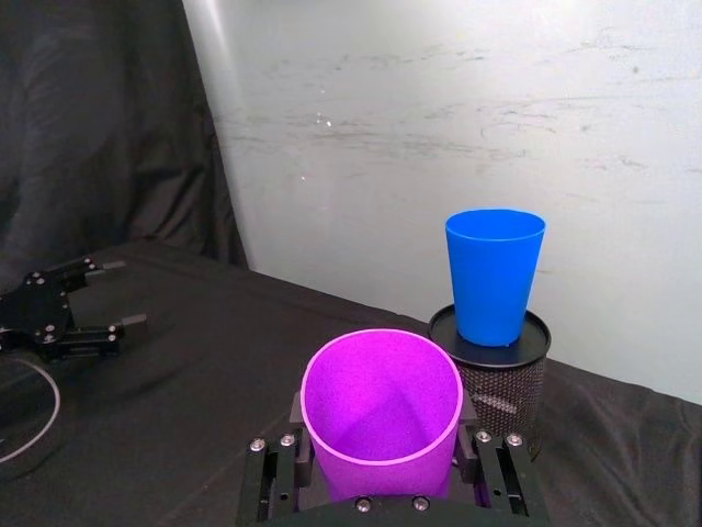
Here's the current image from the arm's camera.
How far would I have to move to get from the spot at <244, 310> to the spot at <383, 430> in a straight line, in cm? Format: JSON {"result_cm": 42.5}
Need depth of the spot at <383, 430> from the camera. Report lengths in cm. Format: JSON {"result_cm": 16.5}
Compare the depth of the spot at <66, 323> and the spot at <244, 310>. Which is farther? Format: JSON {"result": "spot at <244, 310>"}
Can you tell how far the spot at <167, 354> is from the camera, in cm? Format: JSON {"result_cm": 48.1}
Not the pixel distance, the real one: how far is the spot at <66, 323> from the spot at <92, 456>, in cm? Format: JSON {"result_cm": 11.4}
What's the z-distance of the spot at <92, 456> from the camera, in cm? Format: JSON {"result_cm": 35.4}
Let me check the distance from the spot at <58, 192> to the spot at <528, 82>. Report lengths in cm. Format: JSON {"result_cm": 77.8}
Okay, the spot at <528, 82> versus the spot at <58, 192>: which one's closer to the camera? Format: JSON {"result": "spot at <528, 82>"}
